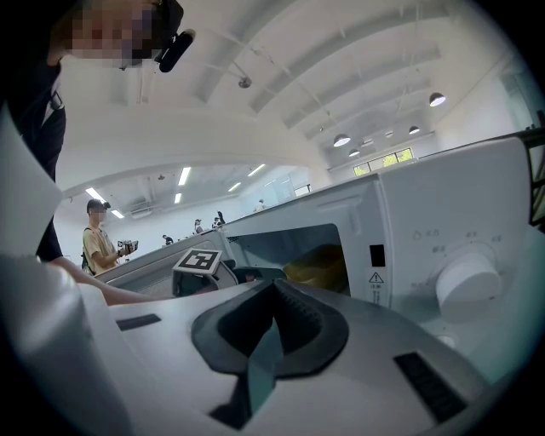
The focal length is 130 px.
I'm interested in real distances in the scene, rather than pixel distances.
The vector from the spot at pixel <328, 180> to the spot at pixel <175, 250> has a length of 19.4 ft.
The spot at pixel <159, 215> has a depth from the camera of 13.2 ft.
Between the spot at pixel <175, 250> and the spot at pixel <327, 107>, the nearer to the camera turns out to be the spot at pixel <175, 250>.
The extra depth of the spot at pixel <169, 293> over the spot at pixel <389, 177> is 0.6 ft.
